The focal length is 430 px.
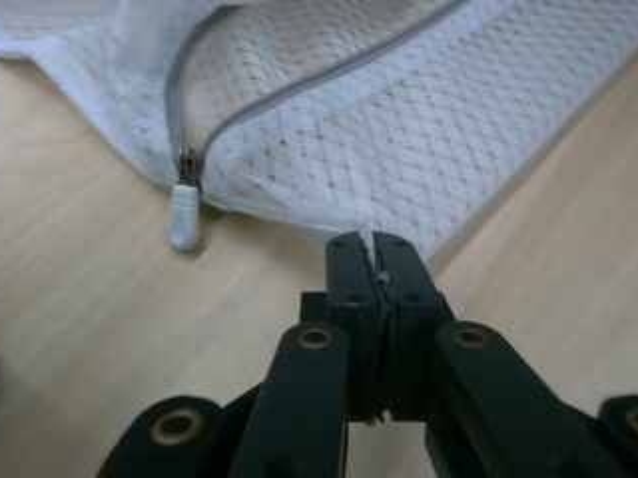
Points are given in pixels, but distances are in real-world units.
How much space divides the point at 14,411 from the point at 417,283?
0.11m

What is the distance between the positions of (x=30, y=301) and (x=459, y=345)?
4.74 inches

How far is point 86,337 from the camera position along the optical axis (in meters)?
0.12

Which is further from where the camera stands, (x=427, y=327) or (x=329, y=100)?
(x=329, y=100)

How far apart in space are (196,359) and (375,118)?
3.68 inches

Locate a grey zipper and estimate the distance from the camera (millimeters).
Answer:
(308,84), 147 millimeters

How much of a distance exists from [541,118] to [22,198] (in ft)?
0.58

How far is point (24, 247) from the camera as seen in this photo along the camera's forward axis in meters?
0.13

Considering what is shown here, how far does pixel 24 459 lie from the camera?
0.359ft

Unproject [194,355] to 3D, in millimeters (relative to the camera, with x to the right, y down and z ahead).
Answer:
(-34, 32, 120)

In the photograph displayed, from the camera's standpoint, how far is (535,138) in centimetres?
14.8

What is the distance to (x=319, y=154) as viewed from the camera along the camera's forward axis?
0.13 m

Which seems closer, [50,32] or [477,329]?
[477,329]

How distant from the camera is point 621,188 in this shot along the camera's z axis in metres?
0.14

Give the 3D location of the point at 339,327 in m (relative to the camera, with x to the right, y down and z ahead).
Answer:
(0.004, 0.016, 0.076)

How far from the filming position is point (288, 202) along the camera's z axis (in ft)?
0.38

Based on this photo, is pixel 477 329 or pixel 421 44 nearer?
pixel 477 329

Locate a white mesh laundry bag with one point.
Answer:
[387, 120]

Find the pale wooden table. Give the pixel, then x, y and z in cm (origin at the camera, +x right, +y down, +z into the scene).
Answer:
(607, 230), at (9.4, -0.3, 13.7)

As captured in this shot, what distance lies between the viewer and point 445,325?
0.07 metres
